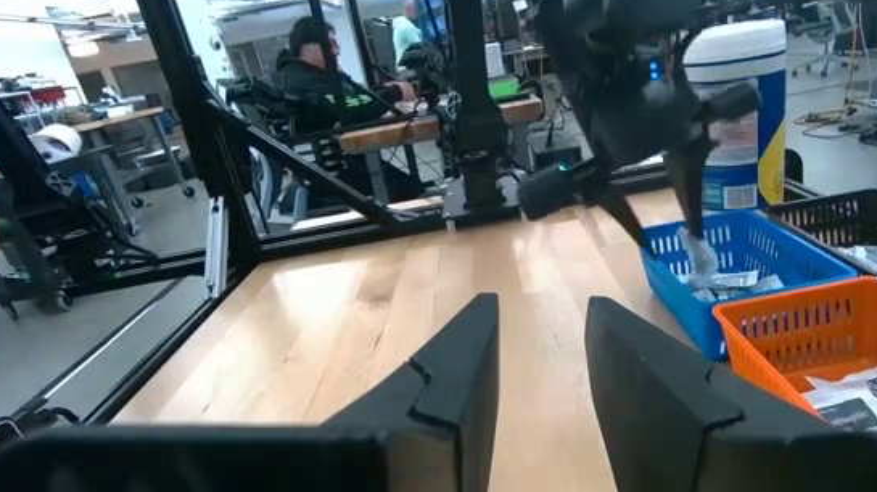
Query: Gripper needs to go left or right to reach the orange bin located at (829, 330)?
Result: Looks like right.
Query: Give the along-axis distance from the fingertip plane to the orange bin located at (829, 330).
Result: 0.223 m ahead.
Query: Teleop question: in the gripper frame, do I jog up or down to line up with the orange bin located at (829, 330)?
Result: Move down.
